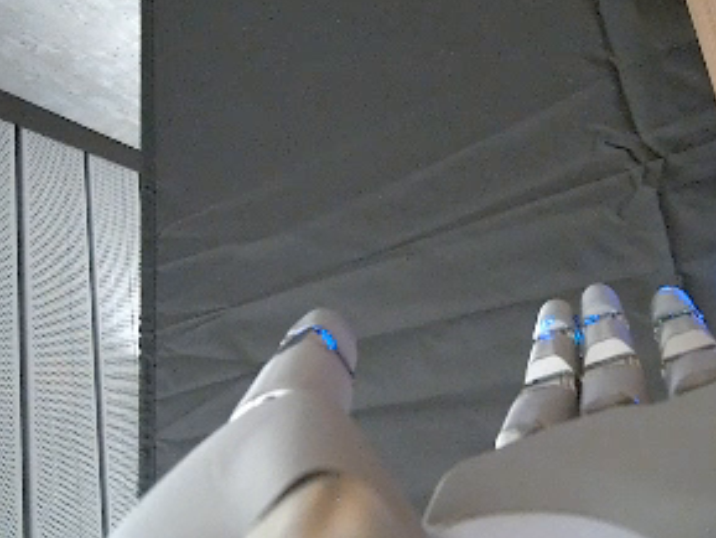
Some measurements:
**Give me the range from the camera to pixel 474,90. (in cm)**
69.9 cm

**I want to know how far pixel 35,368 is from the camera. (in cm)**
165.7 cm

**Of pixel 224,145 and pixel 452,1, which is a longer way from the camera?**
Pixel 224,145

**please estimate depth for pixel 704,102
(in cm)**
52.5 cm

